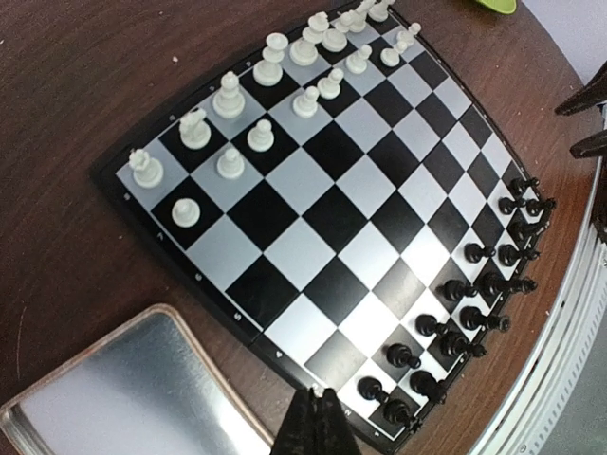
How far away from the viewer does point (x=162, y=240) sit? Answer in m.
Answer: 0.167 m
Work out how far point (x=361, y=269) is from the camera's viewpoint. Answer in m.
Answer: 0.198 m
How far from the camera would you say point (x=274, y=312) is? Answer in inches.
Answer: 7.1 in
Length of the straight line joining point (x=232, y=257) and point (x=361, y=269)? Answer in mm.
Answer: 79 mm
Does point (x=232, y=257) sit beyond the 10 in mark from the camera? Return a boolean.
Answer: False
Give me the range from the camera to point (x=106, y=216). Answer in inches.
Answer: 6.8 in
